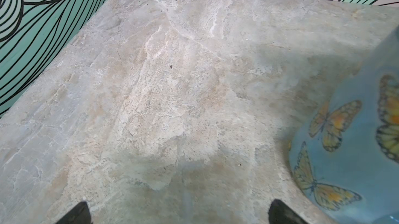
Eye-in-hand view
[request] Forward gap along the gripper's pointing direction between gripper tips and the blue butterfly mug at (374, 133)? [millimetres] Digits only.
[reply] 11
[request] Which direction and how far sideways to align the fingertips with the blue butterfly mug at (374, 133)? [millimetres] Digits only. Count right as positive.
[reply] 95
